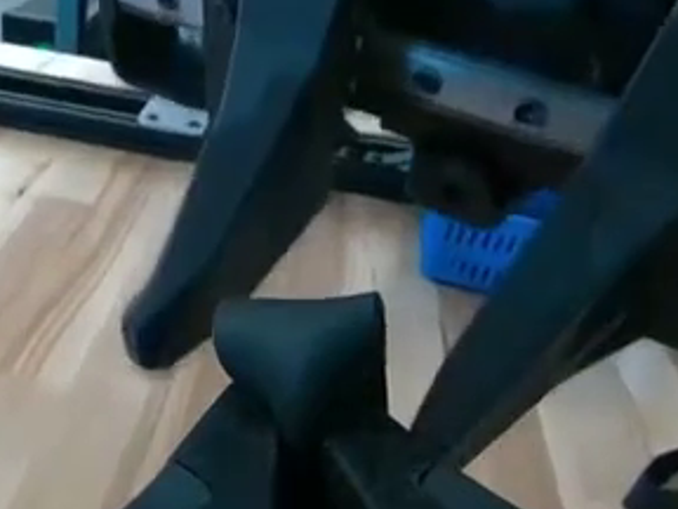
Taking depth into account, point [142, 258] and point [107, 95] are 21.5 cm apart.
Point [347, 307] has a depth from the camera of 9.7 cm.
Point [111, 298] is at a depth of 39.4 cm.
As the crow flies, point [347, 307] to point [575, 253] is 3.3 cm.
